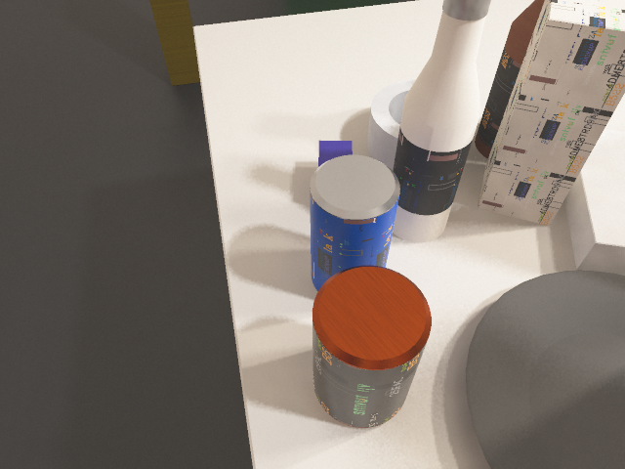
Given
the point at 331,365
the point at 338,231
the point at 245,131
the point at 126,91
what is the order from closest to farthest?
the point at 331,365, the point at 338,231, the point at 245,131, the point at 126,91

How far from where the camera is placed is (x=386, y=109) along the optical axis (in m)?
0.53

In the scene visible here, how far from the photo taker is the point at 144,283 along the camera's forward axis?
1.18 metres

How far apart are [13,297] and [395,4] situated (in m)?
1.04

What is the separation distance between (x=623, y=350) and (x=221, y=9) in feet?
6.63

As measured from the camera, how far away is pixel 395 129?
20.11 inches

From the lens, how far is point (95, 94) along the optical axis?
1661 millimetres

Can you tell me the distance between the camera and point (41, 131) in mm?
1539

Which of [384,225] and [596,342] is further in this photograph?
[596,342]

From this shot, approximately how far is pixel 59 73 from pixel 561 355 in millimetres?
1853

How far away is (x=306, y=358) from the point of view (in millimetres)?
403

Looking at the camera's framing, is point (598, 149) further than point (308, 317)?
Yes

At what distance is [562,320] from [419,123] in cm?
20.5

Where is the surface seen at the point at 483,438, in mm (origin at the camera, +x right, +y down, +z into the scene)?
(119, 141, 342)

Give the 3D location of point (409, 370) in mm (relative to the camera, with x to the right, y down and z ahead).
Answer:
(60, 84, 305)

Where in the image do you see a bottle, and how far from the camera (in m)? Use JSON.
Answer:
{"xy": [439, 123], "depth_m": 0.370}

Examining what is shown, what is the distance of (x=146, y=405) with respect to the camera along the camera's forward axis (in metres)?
0.99

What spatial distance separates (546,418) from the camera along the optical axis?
1.203 feet
